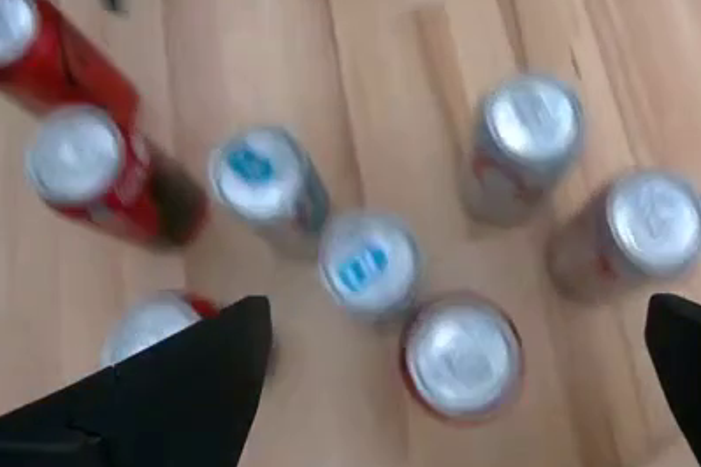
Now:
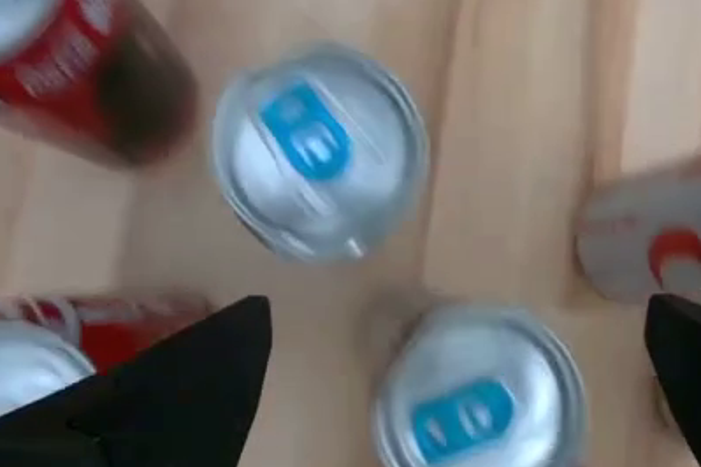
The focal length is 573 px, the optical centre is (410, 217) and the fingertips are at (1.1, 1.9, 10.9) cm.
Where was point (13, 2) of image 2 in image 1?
[104, 162]
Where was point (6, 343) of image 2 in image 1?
[154, 305]
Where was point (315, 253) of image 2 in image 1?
[272, 214]
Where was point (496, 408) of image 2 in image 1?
[377, 257]
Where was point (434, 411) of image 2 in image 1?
[348, 265]
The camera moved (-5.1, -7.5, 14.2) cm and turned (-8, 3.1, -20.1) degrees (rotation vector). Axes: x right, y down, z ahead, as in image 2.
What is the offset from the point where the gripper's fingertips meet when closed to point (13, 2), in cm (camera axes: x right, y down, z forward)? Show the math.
Match in image 1: (104, 162)
Lens distortion: small
Without the rotation = (104, 162) rotated by (8, -3.1, 20.1) degrees = (106, -38)
Parallax in x = 106 − 13 = 93 px
Pixels from centre = 106 − 410 = -304 px
Depth = (focal length × move right − pixels from centre × move ahead) / parallax = (573 × (-5.1) − (-304) × 14.2) / 93 = (-2922.3 − (-4316.8)) / 93 = 1394.5 / 93 = 15.0 cm
Right of the camera = (x − centre x) × depth / focal length = (13 − 410) × 15.0 / 573 = -10.4 cm
Down from the camera = (y − centre y) × depth / focal length = (2 − 217) × 15.0 / 573 = -5.6 cm
Offset = (right, down, depth) − fingertips = (-10.4, -5.6, 15.0) − (1.1, 1.9, 10.9) = (-11.5, -7.5, 4.1) cm
Between the fingers? no
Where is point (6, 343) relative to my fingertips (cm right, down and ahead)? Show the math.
Match in image 1: (154, 305)
Lens distortion: small
Without the rotation = (154, 305) rotated by (8, -3.1, 20.1) degrees = (115, 126)
Parallax in y = 126 − 343 = -217 px
Pixels from centre = 126 − 217 = -91 px
Depth = (focal length × move down − pixels from centre × move ahead) / parallax = (573 × (-7.5) − (-91) × 14.2) / (-217) = (-4297.5 − (-1292.2)) / (-217) = -3005.3 / (-217) = 13.8 cm
Right of the camera ≈ -9.9 cm
Down from the camera ≈ 3.1 cm
Offset = (right, down, depth) − fingertips = (-9.9, 3.1, 13.8) − (1.1, 1.9, 10.9) = (-11.0, 1.2, 2.9) cm
Between the fingers? no
